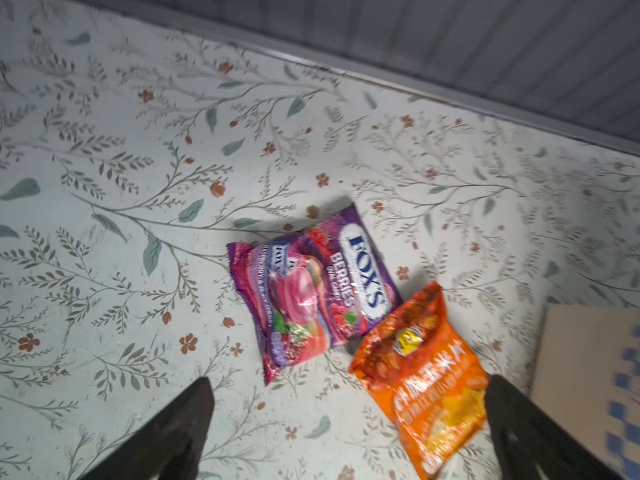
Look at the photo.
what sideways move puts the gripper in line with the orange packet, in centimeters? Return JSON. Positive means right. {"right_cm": 7.1}
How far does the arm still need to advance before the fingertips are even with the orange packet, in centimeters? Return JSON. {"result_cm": 12.6}
